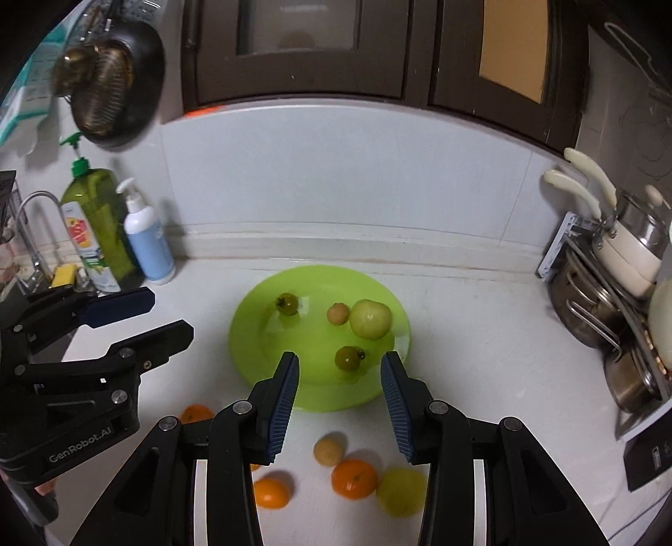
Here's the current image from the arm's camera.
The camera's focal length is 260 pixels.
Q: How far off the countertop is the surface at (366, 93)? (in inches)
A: 11in
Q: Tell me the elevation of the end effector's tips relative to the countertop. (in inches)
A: 6in
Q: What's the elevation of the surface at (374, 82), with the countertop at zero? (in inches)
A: 11in
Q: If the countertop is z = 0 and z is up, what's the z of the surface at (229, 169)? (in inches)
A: 6in
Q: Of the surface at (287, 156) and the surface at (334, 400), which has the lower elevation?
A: The surface at (334, 400)
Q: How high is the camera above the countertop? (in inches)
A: 11in
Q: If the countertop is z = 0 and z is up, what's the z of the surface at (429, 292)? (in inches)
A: 0in
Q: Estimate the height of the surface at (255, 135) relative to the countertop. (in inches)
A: 8in
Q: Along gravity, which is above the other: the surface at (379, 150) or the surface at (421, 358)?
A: The surface at (379, 150)
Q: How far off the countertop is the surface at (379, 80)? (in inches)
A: 12in
